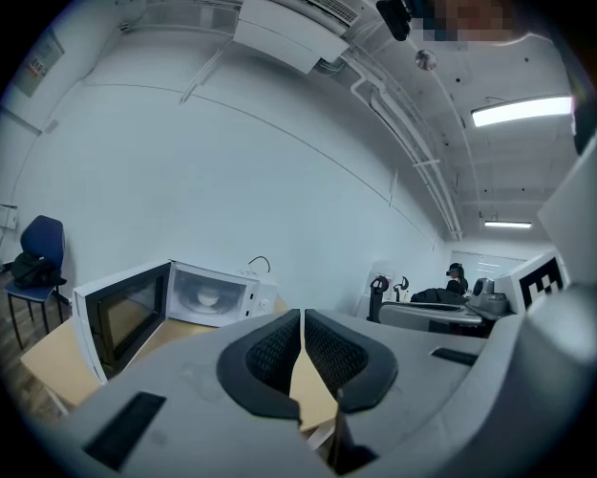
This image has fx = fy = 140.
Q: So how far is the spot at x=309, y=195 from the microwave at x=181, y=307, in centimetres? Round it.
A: Roughly 115 cm.
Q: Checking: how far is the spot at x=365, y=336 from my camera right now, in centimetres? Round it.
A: 6 cm or so.
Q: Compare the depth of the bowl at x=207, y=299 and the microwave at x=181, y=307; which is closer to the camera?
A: Should be the microwave.
